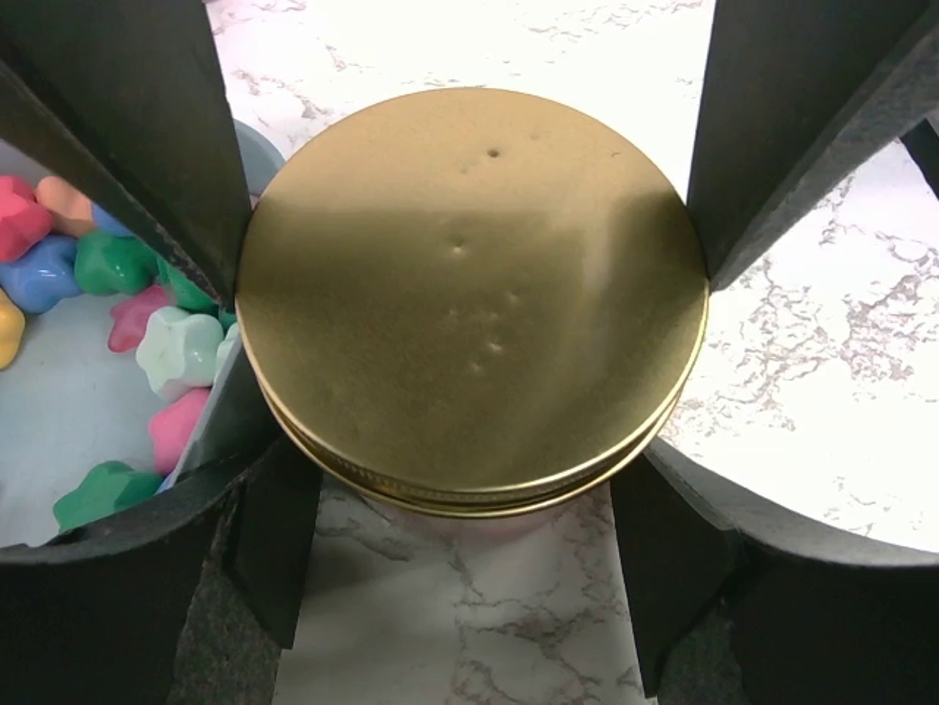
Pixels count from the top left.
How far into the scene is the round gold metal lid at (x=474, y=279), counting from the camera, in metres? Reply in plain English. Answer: The round gold metal lid at (x=474, y=279) lies at roughly 0.097 m from the camera.
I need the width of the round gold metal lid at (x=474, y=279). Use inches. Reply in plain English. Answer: The true width of the round gold metal lid at (x=474, y=279) is 3.1 in.
